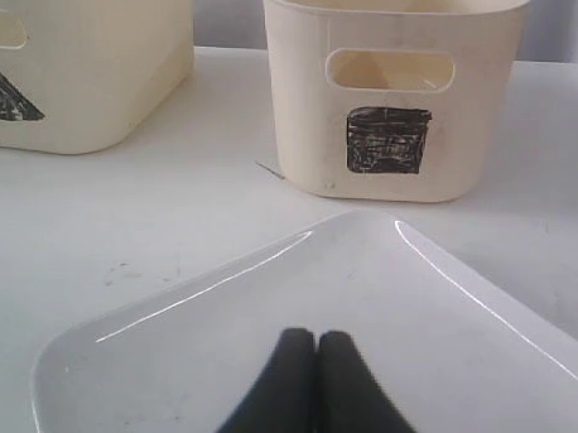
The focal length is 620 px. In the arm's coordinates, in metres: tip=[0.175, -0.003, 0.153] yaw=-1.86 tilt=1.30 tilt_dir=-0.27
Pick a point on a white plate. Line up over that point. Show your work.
White plate: pixel (418, 346)
Where the gripper would land: below the image
Gap right in the image ≈ 0.054 m
Gap up in the image ≈ 0.155 m
Image right, in the arm's axes = (cos(yaw), sin(yaw)) = (cos(-1.86), sin(-1.86)) = (-0.285, -0.958)
Image up, in the arm's axes = (-sin(yaw), cos(yaw)) = (0.958, -0.285)
Move = gap right × image right + gap up × image up = 0.054 × (-0.285, -0.958) + 0.155 × (0.958, -0.285) = (0.133, -0.096) m
Target = tip + move = (0.175, -0.003) + (0.133, -0.096) = (0.308, -0.099) m
Length of the move = √(0.133² + (-0.096)²) = 0.164 m
Lined up before the move (within 0.02 m)? 0.164 ≥ 0.02, so no
